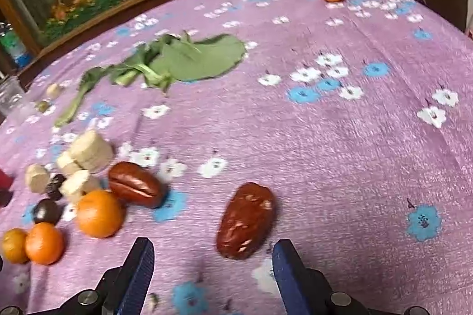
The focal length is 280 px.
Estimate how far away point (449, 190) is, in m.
0.122
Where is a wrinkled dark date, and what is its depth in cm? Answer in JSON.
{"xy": [250, 214], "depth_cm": 14.1}
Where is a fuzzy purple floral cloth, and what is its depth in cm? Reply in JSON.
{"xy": [420, 181], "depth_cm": 13.5}
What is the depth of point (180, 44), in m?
0.339
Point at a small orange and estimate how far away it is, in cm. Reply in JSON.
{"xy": [44, 242], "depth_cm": 18.2}
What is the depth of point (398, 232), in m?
0.123
